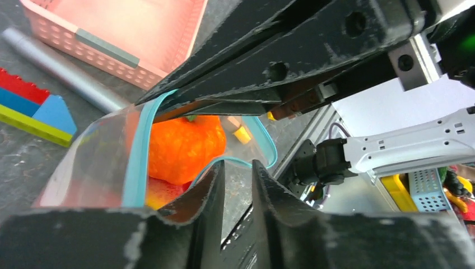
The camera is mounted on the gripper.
Operator: To get the pumpkin closer to the gripper, should someone slide it left or right in the camera image?
Robot: Right.
Operator: If the camera image were accidentally flipped horizontally twice, which side of the gripper would the pumpkin be on, left or right?
Robot: Left.
